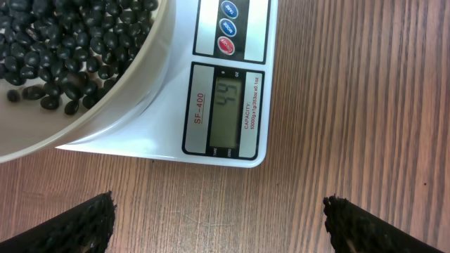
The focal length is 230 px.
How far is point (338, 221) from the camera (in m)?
0.091
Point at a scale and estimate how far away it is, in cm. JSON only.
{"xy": [202, 124], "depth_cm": 16.5}
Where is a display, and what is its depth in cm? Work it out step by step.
Pixel: (226, 122)
Endpoints: (223, 147), (229, 78)
Apparent size = √((229 − 223)² + (147 − 78)²) = 69 px
Real size ≈ 5.1 cm
Depth = focal length × real size ÷ apparent size = 230 × 5.1 ÷ 69 = 17.0 cm
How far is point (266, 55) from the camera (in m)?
0.173
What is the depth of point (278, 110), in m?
0.185
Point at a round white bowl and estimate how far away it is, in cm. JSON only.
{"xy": [36, 128], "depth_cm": 13.6}
